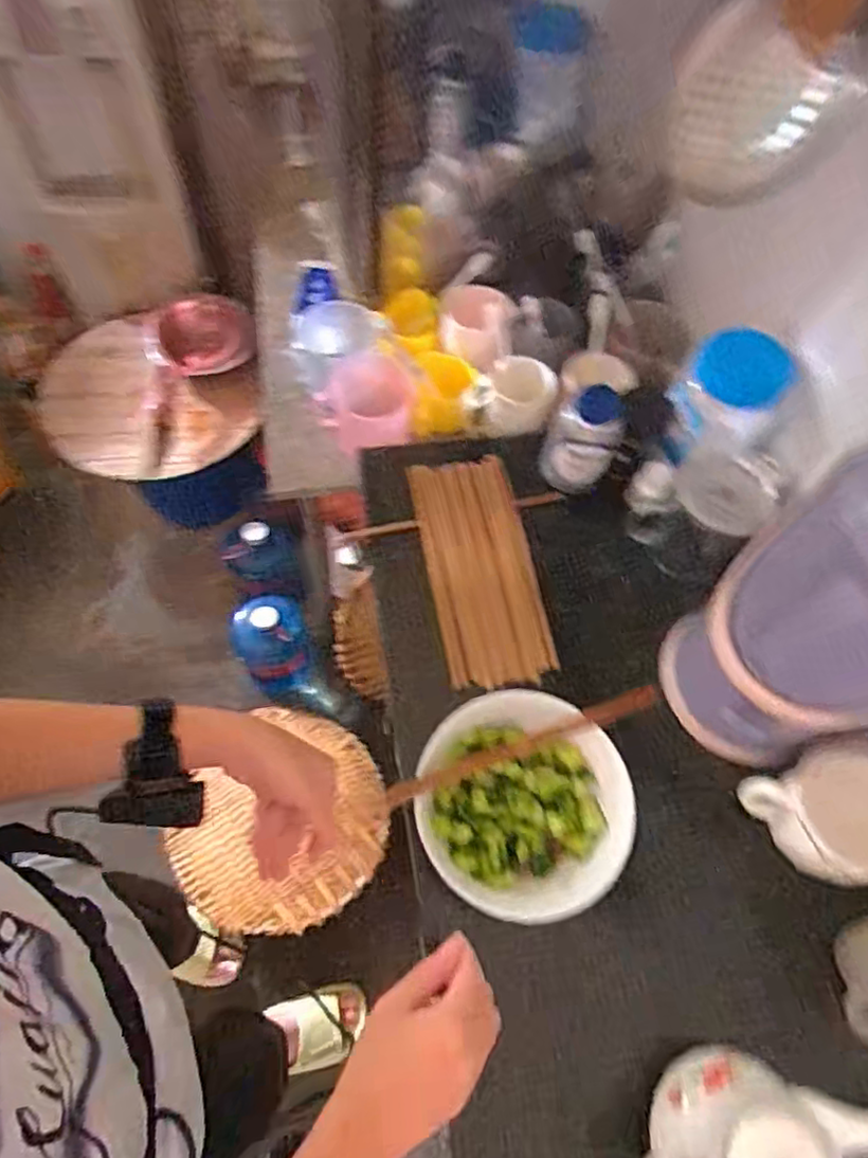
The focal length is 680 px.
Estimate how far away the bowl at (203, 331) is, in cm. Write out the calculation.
Opposite edges: (150, 335), (255, 335)
Actual size ~ 20.7 cm
Size in pixels = 255 - 150 = 105 px
Distance = focal length * actual size / size in pixels = 680 * 20.7 / 105 = 134.1 cm
